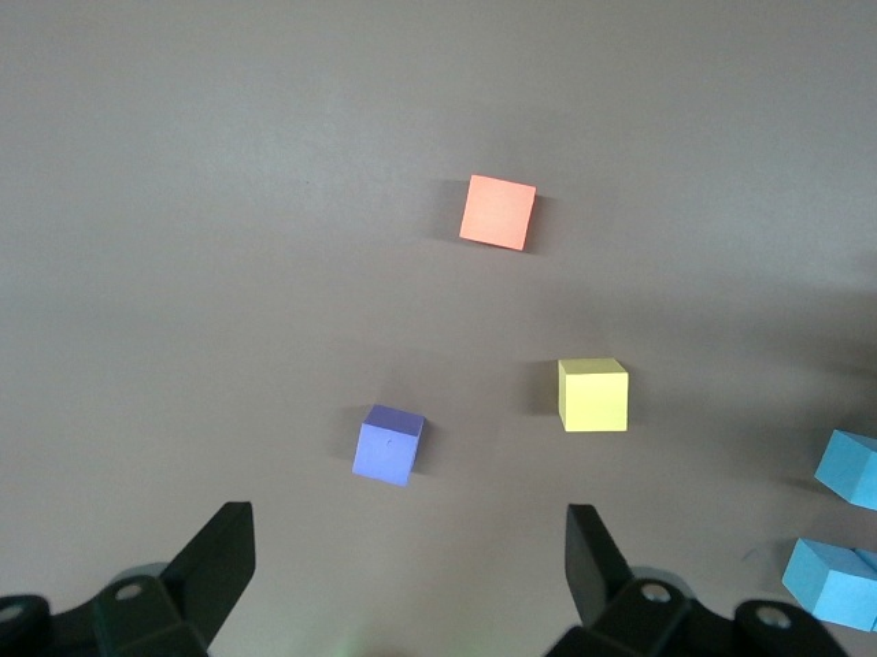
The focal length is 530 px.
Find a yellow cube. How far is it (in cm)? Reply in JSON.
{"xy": [592, 404], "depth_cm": 52.8}
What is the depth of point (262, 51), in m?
0.55
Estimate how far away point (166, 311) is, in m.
0.61
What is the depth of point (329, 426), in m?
0.62
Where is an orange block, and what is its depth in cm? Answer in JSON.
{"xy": [498, 211], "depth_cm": 50.5}
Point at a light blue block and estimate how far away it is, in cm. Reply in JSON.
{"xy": [847, 468], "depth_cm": 54.2}
